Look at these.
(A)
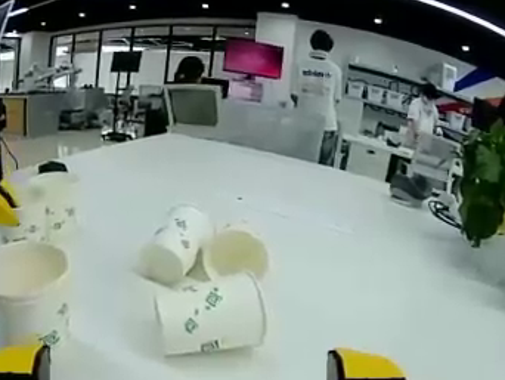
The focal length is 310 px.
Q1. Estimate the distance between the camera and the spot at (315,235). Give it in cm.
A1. 54.7 cm

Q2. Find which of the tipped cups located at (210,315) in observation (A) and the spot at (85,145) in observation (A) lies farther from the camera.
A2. the spot at (85,145) in observation (A)

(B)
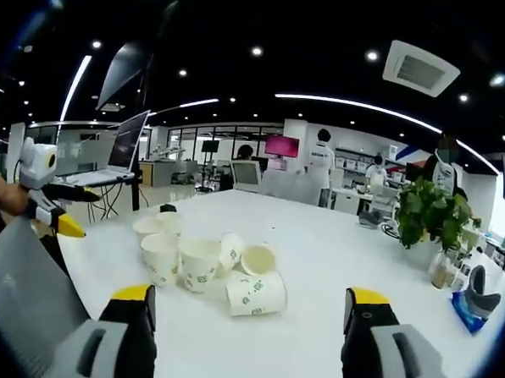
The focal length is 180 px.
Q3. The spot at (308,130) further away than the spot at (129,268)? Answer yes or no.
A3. yes

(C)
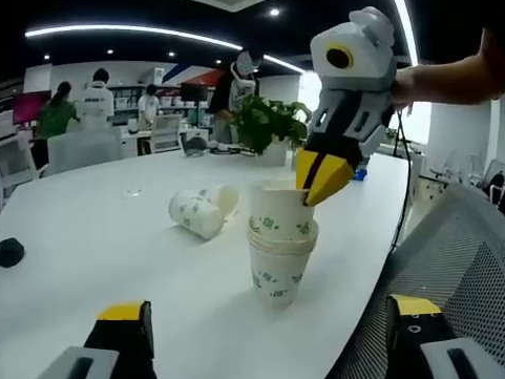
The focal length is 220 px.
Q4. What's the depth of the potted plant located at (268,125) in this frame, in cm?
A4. 83.9 cm

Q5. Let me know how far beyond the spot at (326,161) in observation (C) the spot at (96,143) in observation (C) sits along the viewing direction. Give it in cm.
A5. 74.6 cm

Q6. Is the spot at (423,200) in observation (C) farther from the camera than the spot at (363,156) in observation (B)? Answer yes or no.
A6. no

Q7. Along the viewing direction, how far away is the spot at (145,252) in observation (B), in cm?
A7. 24.3 cm

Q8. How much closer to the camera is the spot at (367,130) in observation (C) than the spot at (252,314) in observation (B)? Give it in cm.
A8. 5.0 cm

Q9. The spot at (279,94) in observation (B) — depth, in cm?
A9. 345.0 cm

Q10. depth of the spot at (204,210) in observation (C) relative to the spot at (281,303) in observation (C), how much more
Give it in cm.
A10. 12.3 cm

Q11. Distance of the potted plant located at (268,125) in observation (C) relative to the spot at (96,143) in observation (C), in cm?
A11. 87.7 cm

